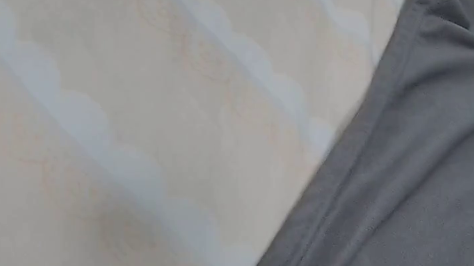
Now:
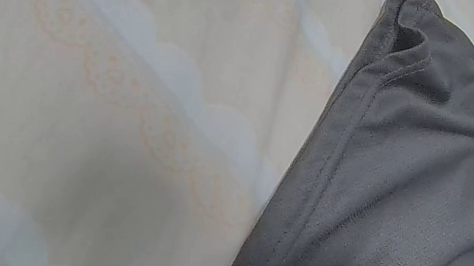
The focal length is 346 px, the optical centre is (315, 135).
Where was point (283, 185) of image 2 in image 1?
[386, 56]
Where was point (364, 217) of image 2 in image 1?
[433, 83]
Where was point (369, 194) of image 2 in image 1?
[433, 71]
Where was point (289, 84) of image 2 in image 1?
[377, 5]
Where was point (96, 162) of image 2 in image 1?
[293, 27]
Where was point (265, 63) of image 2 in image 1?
out of view
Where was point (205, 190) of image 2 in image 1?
[348, 51]
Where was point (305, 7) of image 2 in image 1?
out of view
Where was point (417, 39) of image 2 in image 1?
out of view
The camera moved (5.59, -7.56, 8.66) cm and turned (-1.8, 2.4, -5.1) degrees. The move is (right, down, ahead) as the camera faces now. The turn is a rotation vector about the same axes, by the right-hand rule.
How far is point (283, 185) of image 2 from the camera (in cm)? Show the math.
In image 1: (386, 56)
Lens distortion: small
With the camera's turn undone = (386, 56) rotated by (1.8, -2.4, 5.1) degrees = (379, 51)
Parallax in y = 51 - 185 = -134 px
Pixels from centre = 51 - 135 = -84 px
Depth = (focal length × move down - pixels from centre × move ahead) / parallax = (346 × (-7.56) - (-84) × 8.66) / (-134) = (-2615.76 - (-727.44)) / (-134) = -1888.32 / (-134) = 14.1 cm
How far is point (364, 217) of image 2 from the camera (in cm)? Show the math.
In image 1: (433, 83)
Lens distortion: small
With the camera's turn undone = (433, 83) rotated by (1.8, -2.4, 5.1) degrees = (422, 83)
Parallax in y = 83 - 217 = -134 px
Pixels from centre = 83 - 135 = -52 px
Depth = (focal length × move down - pixels from centre × move ahead) / parallax = (346 × (-7.56) - (-52) × 8.66) / (-134) = (-2615.76 - (-450.32)) / (-134) = -2165.44 / (-134) = 16.2 cm
